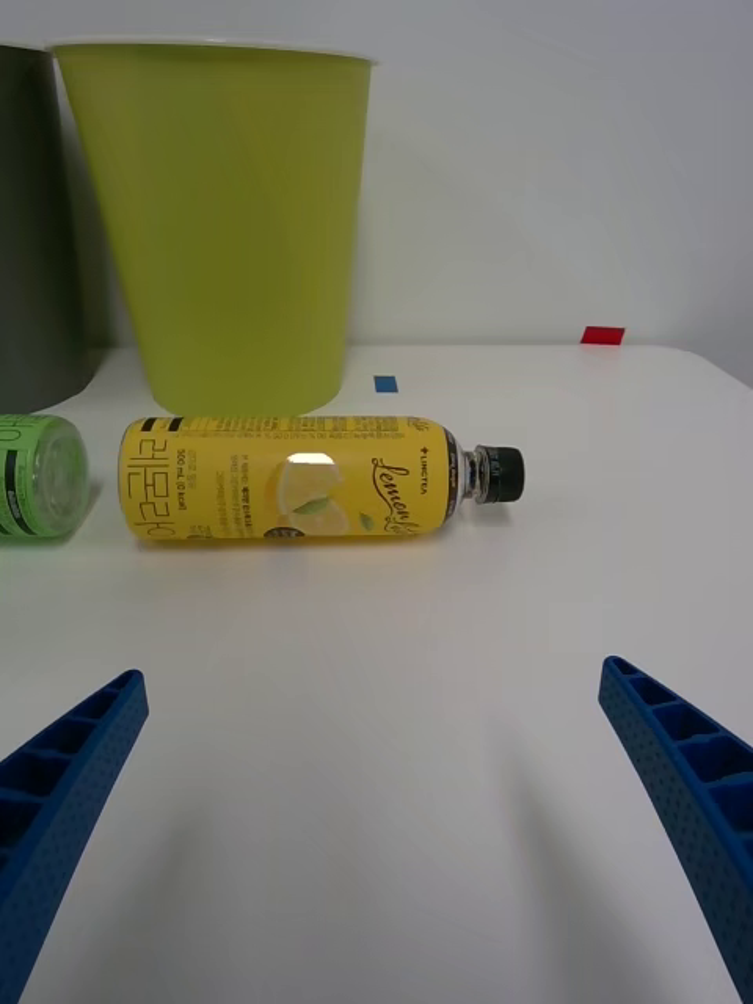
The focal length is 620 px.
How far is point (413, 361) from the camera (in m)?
0.582
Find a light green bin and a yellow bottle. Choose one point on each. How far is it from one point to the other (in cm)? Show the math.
Light green bin: pixel (228, 214), depth ≈ 36.9 cm
Yellow bottle: pixel (320, 476), depth ≈ 30.0 cm
Difference across the image ≈ 17.3 cm
Depth difference = 36.9 - 30.0 = 6.9 cm
Total distance = sqrt(difference across the image^2 + depth difference^2) = sqrt(17.3^2 + 6.9^2) = 18.6 cm
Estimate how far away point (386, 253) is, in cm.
57.2
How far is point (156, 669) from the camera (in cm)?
25.8
